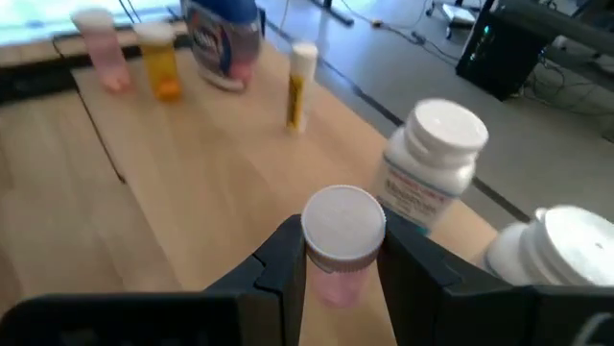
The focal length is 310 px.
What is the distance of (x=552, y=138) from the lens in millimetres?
2086

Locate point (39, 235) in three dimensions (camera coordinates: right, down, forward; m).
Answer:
(-0.289, 0.067, 0.324)

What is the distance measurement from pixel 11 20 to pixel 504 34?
259.7 centimetres

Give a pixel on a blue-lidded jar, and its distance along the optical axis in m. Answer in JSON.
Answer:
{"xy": [223, 39], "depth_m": 0.246}

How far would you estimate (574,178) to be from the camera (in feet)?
6.044

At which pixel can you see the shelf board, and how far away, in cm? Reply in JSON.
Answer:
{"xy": [222, 163], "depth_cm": 23.0}

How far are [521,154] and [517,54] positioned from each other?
2.541ft

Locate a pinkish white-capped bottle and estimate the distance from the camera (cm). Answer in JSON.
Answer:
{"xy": [342, 241], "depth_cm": 9.0}

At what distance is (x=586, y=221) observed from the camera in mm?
122

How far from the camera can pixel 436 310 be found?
6.0 centimetres

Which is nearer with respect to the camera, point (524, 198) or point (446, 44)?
point (524, 198)

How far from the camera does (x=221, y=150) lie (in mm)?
239

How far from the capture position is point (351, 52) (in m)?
2.501

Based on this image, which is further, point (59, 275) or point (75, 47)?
point (75, 47)

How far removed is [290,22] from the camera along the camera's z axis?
2725 millimetres

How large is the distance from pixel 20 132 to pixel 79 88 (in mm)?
236

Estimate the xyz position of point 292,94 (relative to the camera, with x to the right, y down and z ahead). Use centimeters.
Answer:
(-1.6, -5.8, 23.2)

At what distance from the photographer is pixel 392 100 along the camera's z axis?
212.9 centimetres

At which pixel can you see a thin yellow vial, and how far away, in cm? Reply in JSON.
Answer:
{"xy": [299, 87], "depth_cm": 22.6}

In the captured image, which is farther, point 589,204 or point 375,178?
point 589,204

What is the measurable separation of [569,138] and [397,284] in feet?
8.835
